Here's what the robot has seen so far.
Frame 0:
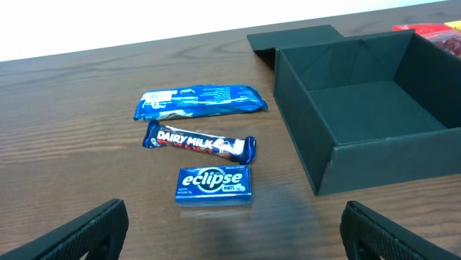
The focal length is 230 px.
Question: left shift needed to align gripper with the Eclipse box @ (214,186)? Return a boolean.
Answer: True

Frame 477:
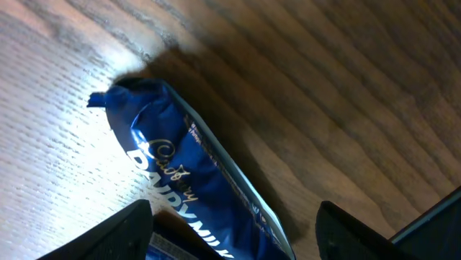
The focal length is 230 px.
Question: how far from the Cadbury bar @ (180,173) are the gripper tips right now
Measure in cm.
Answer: The Cadbury bar @ (180,173) is 2.6 centimetres away.

